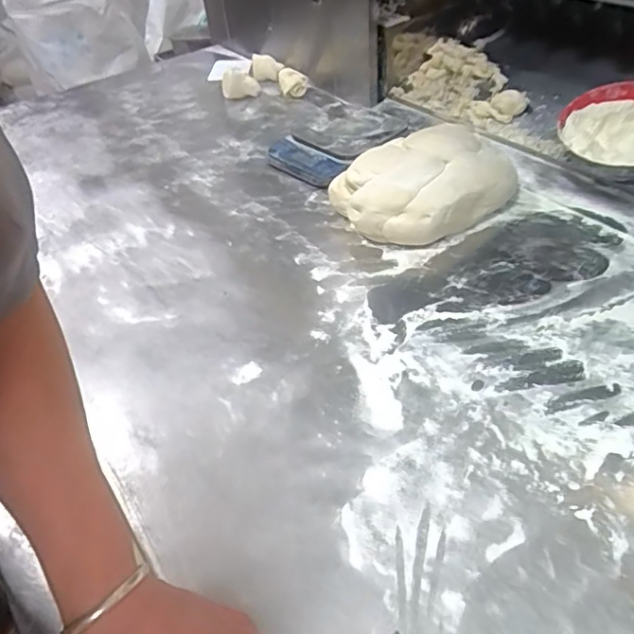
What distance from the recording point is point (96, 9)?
167.5 centimetres

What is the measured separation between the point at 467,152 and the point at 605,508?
0.462 m

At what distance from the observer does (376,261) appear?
0.665 metres

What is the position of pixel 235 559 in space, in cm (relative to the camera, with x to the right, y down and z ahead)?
(-6.3, 18.8, 41.7)

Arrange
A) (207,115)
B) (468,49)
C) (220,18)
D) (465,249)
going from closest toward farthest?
1. (465,249)
2. (468,49)
3. (207,115)
4. (220,18)

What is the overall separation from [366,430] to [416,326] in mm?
143

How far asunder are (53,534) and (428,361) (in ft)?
1.180

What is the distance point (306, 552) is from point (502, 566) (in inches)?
5.77

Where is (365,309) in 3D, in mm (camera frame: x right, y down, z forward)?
(54, -8, 599)

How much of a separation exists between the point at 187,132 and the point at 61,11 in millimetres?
986

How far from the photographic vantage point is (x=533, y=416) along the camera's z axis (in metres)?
0.480

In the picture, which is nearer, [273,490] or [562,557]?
[562,557]

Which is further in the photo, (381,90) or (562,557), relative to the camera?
(381,90)

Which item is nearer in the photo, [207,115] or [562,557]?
[562,557]

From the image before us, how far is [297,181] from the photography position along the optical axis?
32.09 inches

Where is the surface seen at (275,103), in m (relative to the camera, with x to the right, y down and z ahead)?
(-0.080, -0.413, 1.041)

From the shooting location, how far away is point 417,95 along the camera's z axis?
98.5cm

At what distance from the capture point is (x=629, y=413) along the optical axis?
1.554 feet

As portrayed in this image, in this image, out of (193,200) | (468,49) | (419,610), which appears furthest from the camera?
(468,49)

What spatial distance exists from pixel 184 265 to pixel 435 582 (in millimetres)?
466

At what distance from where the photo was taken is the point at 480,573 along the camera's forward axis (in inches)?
15.43

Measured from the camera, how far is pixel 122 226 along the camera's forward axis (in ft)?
2.514

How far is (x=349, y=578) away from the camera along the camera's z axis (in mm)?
399
